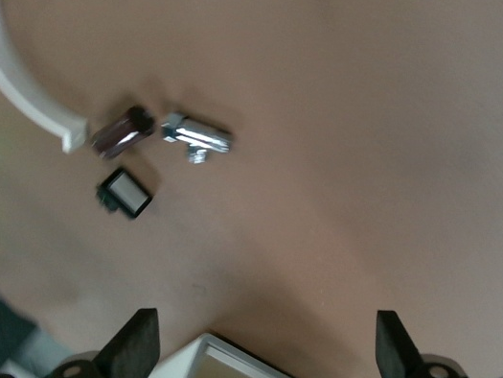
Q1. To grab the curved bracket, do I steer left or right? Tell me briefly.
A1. Left, judging by the image.

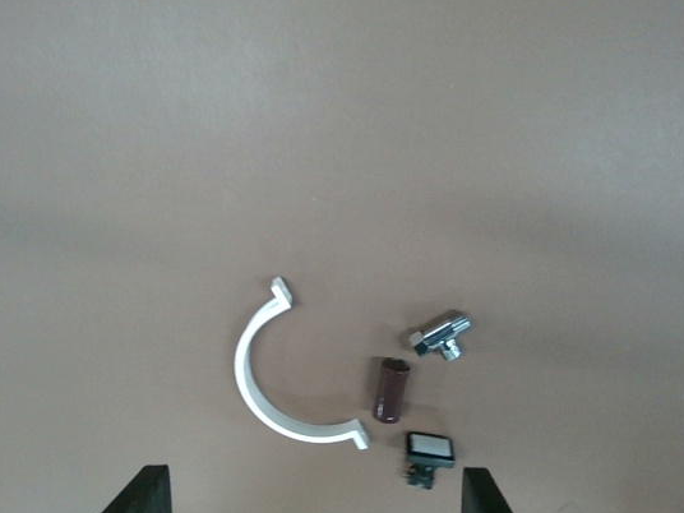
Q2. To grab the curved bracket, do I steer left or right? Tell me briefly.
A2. Left, judging by the image.

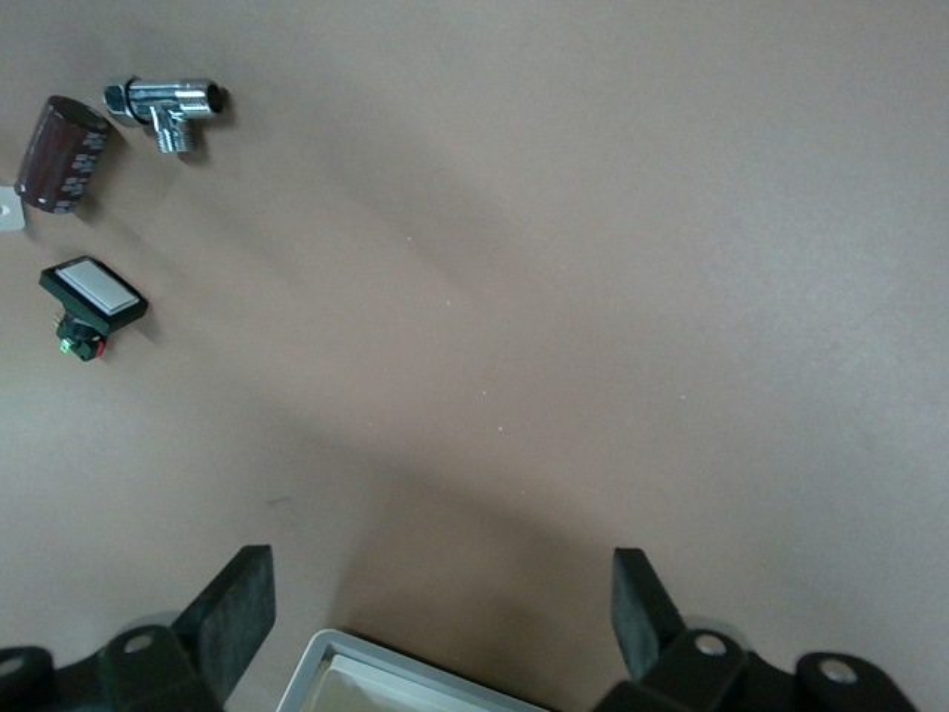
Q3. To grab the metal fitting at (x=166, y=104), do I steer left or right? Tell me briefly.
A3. Left, judging by the image.

